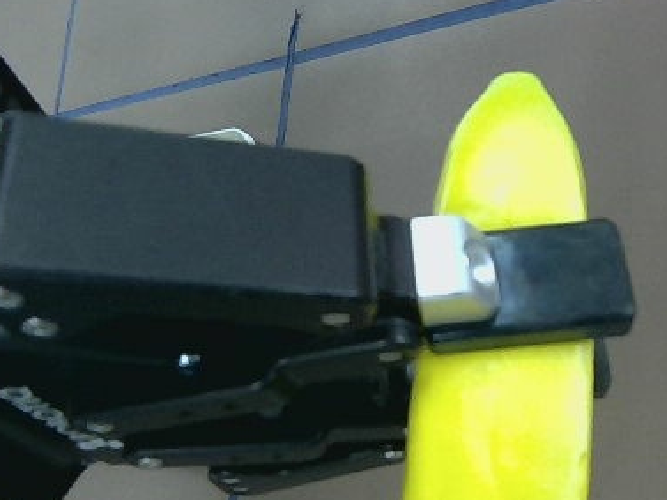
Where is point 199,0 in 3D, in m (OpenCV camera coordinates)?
(-0.122, -0.229, 0.767)

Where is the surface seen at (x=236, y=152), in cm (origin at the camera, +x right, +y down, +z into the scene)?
(-1.5, -1.5, 13.2)

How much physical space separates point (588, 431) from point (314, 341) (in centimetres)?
4.8

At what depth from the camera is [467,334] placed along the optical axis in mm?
136

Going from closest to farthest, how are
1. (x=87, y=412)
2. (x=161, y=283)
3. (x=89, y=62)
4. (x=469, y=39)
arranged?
(x=161, y=283)
(x=87, y=412)
(x=469, y=39)
(x=89, y=62)

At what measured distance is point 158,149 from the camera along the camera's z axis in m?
0.130

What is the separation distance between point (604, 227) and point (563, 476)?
0.139ft

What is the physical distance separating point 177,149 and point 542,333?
66mm

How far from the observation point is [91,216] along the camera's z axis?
0.406ft

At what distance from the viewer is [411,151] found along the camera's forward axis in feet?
1.775

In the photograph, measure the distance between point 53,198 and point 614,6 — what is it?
39.9 cm

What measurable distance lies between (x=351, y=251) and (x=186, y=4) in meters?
0.706

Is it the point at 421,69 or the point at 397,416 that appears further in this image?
the point at 421,69

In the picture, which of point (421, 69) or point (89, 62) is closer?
point (421, 69)

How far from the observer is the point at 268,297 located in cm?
12.5

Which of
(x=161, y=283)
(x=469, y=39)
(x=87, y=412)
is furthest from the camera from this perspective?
(x=469, y=39)

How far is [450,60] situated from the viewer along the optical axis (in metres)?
0.528

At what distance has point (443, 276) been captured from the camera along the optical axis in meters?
0.135

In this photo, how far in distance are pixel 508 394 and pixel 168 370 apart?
6.0 cm

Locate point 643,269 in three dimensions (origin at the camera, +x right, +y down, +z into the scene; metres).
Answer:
(0.158, 0.010, 0.407)

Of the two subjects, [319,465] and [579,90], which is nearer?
[319,465]

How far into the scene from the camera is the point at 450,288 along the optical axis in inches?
5.25

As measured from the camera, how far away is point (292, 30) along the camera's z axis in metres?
0.657
